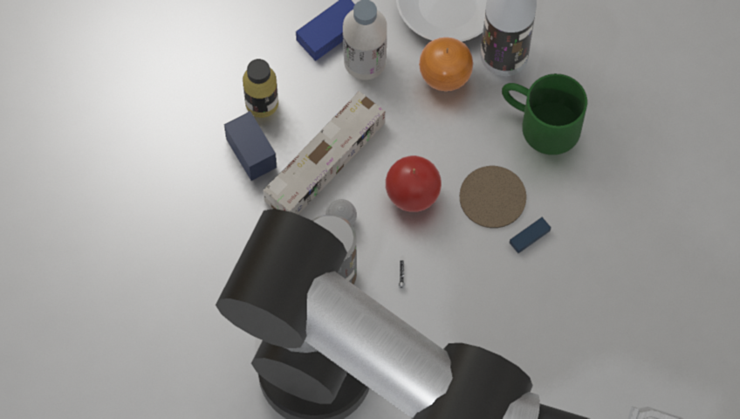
Q: The bottle @ 365,41 vs the point at 534,409, which is nearer the lens?
A: the point at 534,409 B: the bottle @ 365,41
A: A
Q: How far is the point at 562,144 from where the picture was taken?
A: 13.2 ft B: 5.6 ft C: 3.6 ft D: 8.6 ft
A: D
Q: Depth of the block @ 325,30 from the viewer?
A: 8.8 ft B: 5.1 ft
A: A
Q: distance from the point at 677,359 to the block @ 325,30?
A: 2.1 ft B: 1.0 ft
A: A
